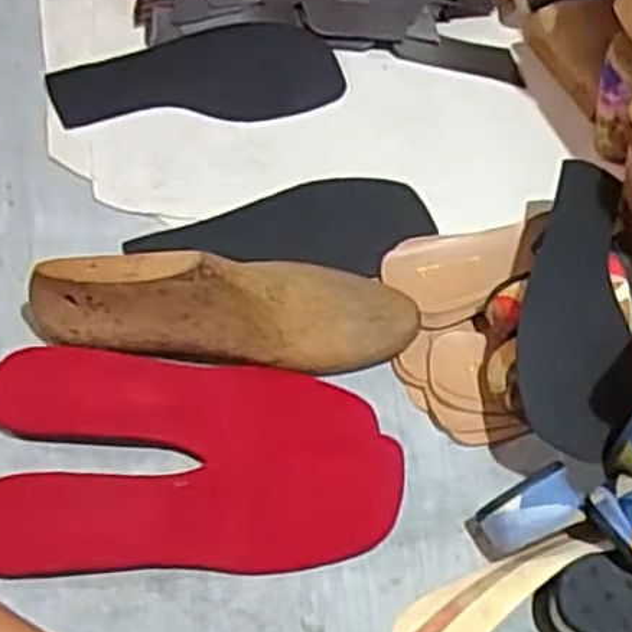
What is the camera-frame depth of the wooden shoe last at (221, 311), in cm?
58.9
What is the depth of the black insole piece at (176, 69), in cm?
70.4
